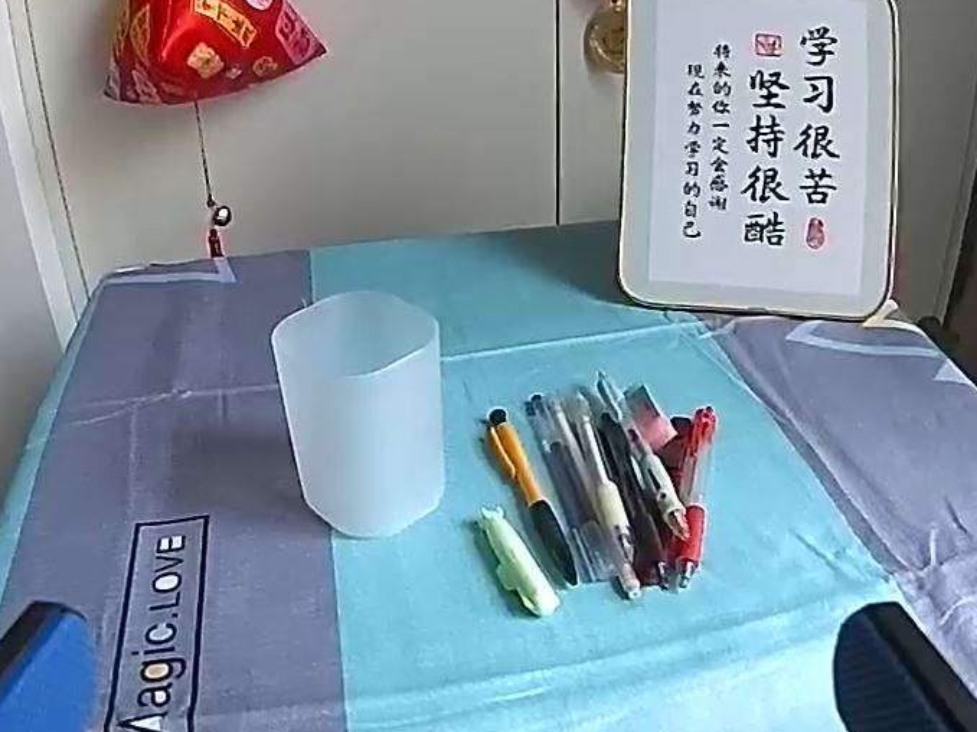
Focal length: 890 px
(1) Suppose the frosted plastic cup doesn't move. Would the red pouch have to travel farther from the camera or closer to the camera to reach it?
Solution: closer
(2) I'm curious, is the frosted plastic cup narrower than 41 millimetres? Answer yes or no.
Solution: No.
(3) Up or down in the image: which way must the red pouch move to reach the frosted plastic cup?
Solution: down
